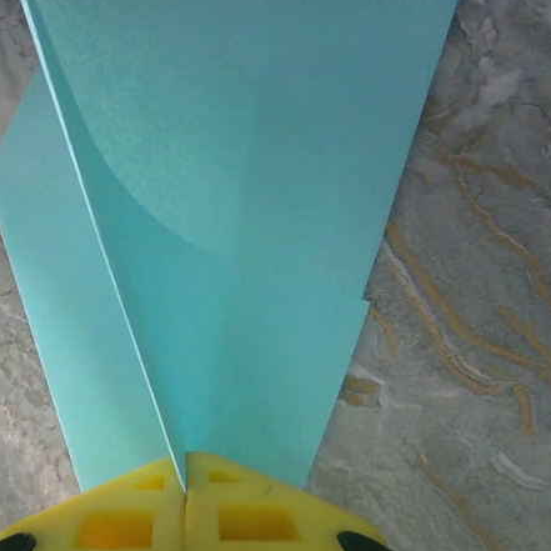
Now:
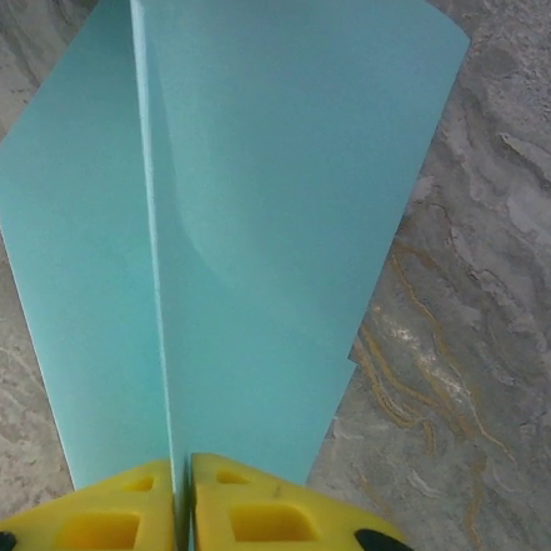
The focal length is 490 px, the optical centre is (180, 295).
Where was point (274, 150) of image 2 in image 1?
[295, 84]
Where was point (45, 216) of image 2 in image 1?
[65, 194]
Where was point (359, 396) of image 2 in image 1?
[414, 356]
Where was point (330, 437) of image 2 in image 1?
[374, 406]
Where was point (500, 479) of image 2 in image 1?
out of view
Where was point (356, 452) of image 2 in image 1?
[412, 425]
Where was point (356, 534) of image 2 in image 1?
on the gripper
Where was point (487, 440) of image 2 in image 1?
out of view
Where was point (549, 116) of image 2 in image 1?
out of view
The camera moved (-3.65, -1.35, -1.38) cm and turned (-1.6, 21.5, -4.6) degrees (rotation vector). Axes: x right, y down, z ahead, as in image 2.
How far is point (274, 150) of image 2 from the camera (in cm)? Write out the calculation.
Same point in image 1: (295, 84)
Lens distortion: small
With the camera's turn undone = (295, 84) rotated by (1.6, -21.5, 4.6) degrees = (126, 75)
Shift in x = 126 − 274 = -148 px
Pixels from centre = 126 − 180 = -54 px
Depth = (focal length × move right − pixels from centre × move ahead) ÷ shift = (490 × (-3.65) − (-54) × (-1.38)) ÷ (-148) = (-1788.5 − 74.52) ÷ (-148) = -1863.02 ÷ (-148) = 12.6 cm
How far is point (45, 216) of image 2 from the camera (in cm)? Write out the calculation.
Same point in image 1: (65, 194)
Lens distortion: small
With the camera's turn undone = (65, 194) rotated by (1.6, -21.5, 4.6) degrees = (-149, 141)
Shift in x = -149 − 45 = -194 px
Pixels from centre = -149 − 180 = -329 px
Depth = (focal length × move right − pixels from centre × move ahead) ÷ shift = (490 × (-3.65) − (-329) × (-1.38)) ÷ (-194) = (-1788.5 − 454.02) ÷ (-194) = -2242.52 ÷ (-194) = 11.6 cm
